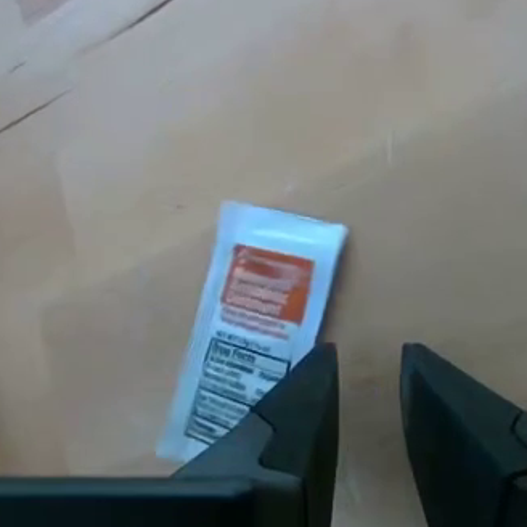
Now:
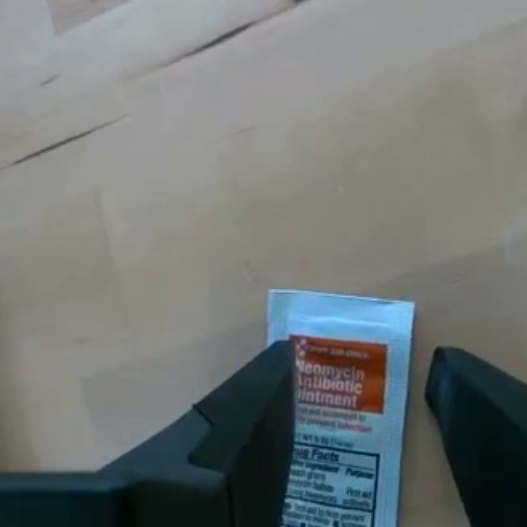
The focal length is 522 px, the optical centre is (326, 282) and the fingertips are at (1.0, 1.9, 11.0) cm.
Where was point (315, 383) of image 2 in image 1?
[249, 290]
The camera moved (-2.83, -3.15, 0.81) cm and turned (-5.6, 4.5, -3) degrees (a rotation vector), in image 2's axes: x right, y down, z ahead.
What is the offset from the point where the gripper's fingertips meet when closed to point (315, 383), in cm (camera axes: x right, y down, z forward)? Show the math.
Same point in image 1: (249, 290)
Lens distortion: small
With the camera's turn undone = (249, 290) rotated by (5.6, -4.5, 3) degrees = (207, 233)
Parallax in y = 233 - 383 = -150 px
Pixels from centre = 233 - 282 = -49 px
Depth = (focal length × move down - pixels from centre × move ahead) / parallax = (522 × (-3.15) - (-49) × 0.81) / (-150) = (-1644.3 - (-39.69)) / (-150) = -1604.61 / (-150) = 10.7 cm
Right of the camera = (x - centre x) × depth / focal length = (315 - 326) × 10.7 / 522 = -0.2 cm
Down from the camera = (y - centre y) × depth / focal length = (383 - 282) × 10.7 / 522 = 2.1 cm
From the fingertips = (right, down, depth) - fingertips = (-0.2, 2.1, 10.7) - (1.0, 1.9, 11.0) = (-1.2, 0.2, -0.3) cm
Between the fingers? yes
